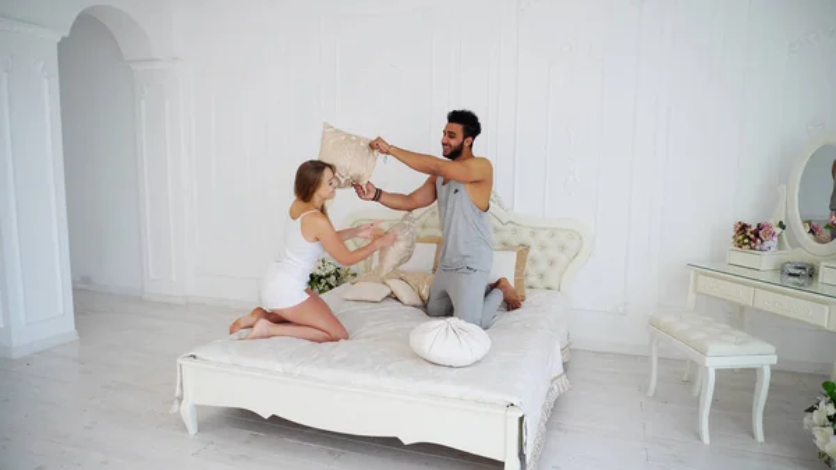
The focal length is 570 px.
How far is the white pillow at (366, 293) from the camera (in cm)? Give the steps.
Opposite edges: (345, 290), (391, 293)
Physical size ≈ 33.6 cm
Apparent size = √((391 − 345)² + (293 − 290)²) = 46 px
Distance = focal length × physical size ÷ apparent size = 570 × 33.6 ÷ 46 = 416.3 cm
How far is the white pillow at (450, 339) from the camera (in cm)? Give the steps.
Opposite edges: (412, 329), (486, 354)
Physical size ≈ 37.9 cm
Apparent size = √((486 − 412)² + (354 − 329)²) = 78 px
Distance = focal length × physical size ÷ apparent size = 570 × 37.9 ÷ 78 = 277.0 cm
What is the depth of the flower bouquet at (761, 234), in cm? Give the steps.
Opposite edges: (732, 228), (785, 228)
Physical size ≈ 35.5 cm
Apparent size = 785 − 732 = 53 px
Distance = focal length × physical size ÷ apparent size = 570 × 35.5 ÷ 53 = 381.8 cm
